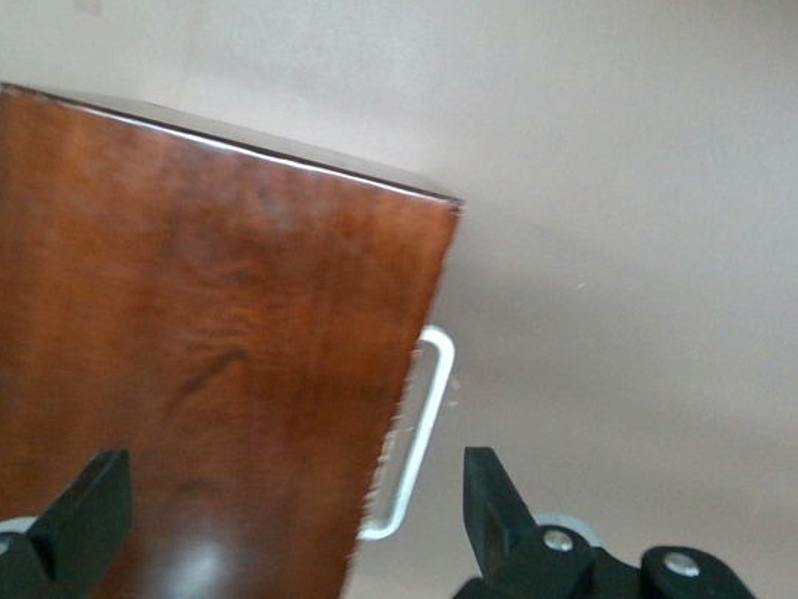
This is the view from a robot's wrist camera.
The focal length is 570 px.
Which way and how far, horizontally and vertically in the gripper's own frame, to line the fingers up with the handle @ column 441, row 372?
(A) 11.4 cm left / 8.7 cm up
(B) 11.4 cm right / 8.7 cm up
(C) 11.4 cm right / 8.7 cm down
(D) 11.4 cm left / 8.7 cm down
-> C
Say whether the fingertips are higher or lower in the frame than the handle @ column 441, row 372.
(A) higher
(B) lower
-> B
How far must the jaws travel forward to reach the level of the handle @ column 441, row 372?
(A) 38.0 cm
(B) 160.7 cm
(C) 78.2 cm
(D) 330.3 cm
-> A
